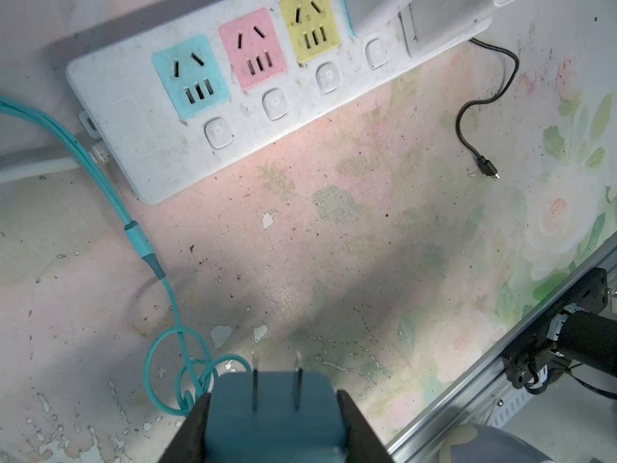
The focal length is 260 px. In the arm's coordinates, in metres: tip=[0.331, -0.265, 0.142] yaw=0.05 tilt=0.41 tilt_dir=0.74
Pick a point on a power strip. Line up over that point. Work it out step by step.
Power strip: at (185, 110)
Where the gripper would land: (225, 282)
Gap right in the image ~ -0.022 m
Gap up in the image ~ 0.111 m
Image right, in the arm's axes = (cos(yaw), sin(yaw)) = (cos(0.05), sin(0.05)) = (0.999, 0.050)
Image up, in the arm's axes = (-sin(yaw), cos(yaw)) = (-0.050, 0.999)
Move = gap right * image right + gap up * image up = -0.022 * (0.999, 0.050) + 0.111 * (-0.050, 0.999) = (-0.028, 0.110) m
New position = tip + move = (0.331, -0.265) + (-0.028, 0.110) = (0.303, -0.155) m
Distance to move = sqrt((-0.028)**2 + 0.110**2) = 0.114 m
Already lined up (within 0.02 m)? 0.114 >= 0.02, so no
